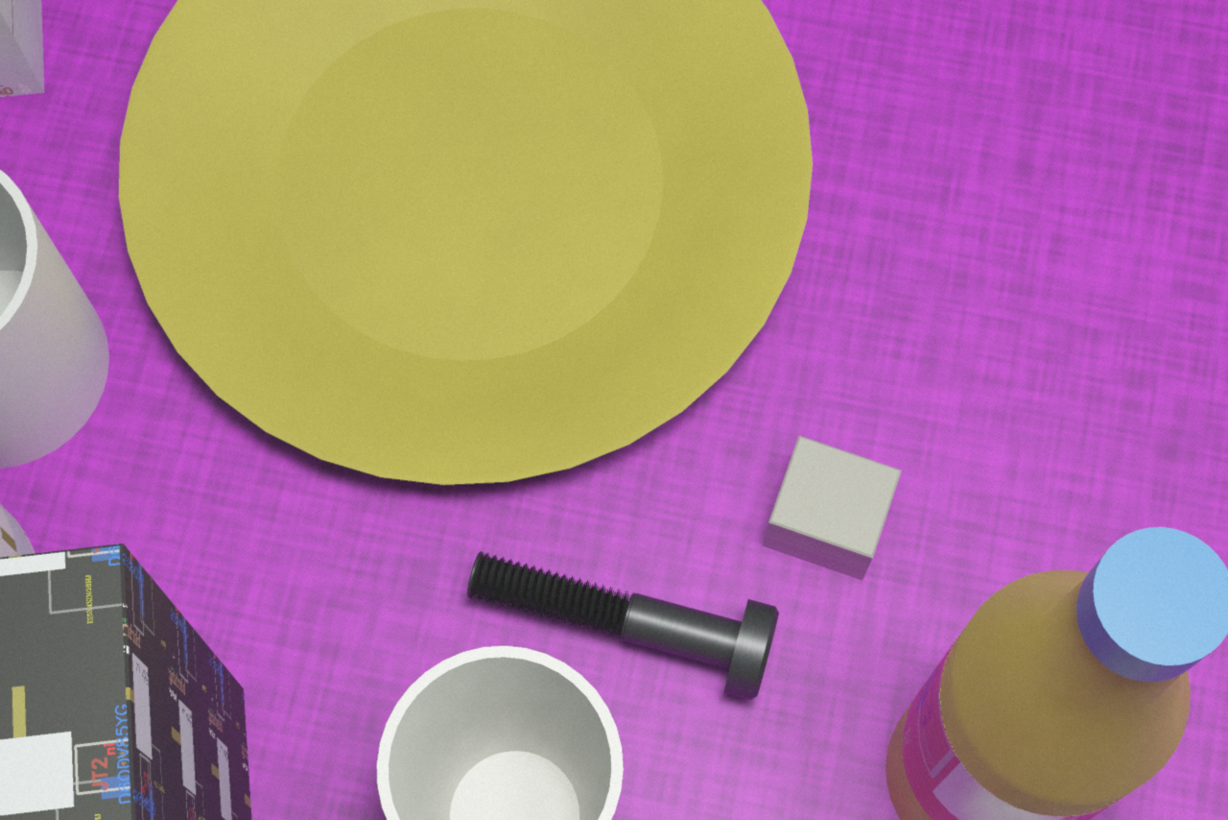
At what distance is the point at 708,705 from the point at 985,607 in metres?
0.155

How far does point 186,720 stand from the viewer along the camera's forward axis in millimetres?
559

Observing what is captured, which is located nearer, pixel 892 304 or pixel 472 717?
pixel 472 717

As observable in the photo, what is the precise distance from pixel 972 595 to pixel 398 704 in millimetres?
208

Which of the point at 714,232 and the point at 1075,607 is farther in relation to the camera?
the point at 714,232

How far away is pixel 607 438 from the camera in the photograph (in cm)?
67.0

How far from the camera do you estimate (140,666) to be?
505 millimetres

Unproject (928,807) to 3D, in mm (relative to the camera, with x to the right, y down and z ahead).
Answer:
(92, 116, 609)

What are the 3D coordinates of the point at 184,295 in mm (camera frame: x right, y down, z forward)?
(-142, -38, 690)

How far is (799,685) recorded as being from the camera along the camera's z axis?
2.193ft

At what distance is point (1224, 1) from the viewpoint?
750 mm

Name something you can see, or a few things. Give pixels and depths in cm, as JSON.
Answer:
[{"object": "bottle", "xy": [1063, 687], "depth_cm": 48.3}, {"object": "plate", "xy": [463, 217], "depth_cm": 71.7}]

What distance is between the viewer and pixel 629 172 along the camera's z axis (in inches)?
28.45

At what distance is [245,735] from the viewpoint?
659mm

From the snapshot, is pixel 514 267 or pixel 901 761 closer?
pixel 901 761

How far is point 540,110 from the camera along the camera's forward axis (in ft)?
2.396

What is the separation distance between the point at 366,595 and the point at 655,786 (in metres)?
0.112

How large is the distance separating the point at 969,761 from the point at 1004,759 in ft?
0.072
